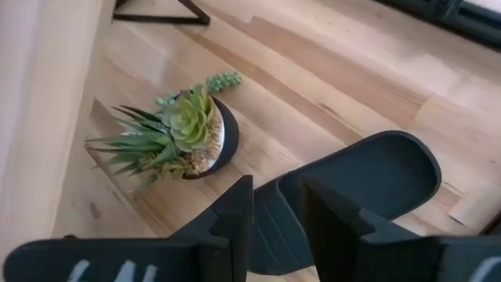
After a quarter turn to the right, which edge would the black slide seen at x=383, y=171 be closer to, the top or bottom? -> bottom
Shifting the succulent seen at x=186, y=114 which way, right or left in the camera view, would widen the horizontal gap between it and the black slide seen at x=383, y=171? -> left
Annotating this image, I draw a line starting at the gripper and ending at the succulent seen at x=186, y=114. Does it head right or left? -> left
